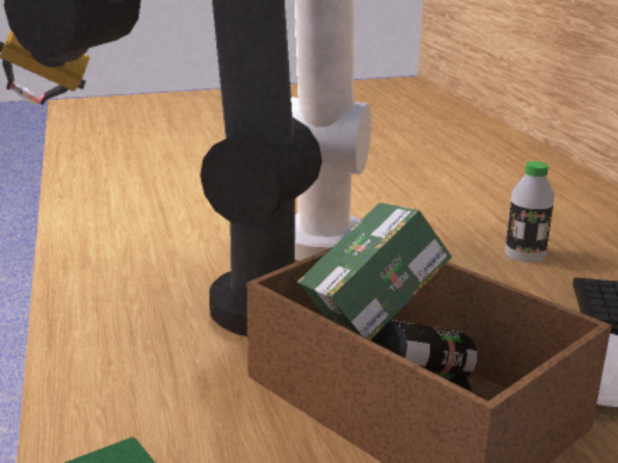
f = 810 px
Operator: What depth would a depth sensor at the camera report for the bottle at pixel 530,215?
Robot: 1.178 m
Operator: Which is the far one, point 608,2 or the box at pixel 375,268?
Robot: point 608,2
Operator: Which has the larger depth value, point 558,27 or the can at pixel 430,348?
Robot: point 558,27
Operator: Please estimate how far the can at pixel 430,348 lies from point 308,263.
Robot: 0.173 m
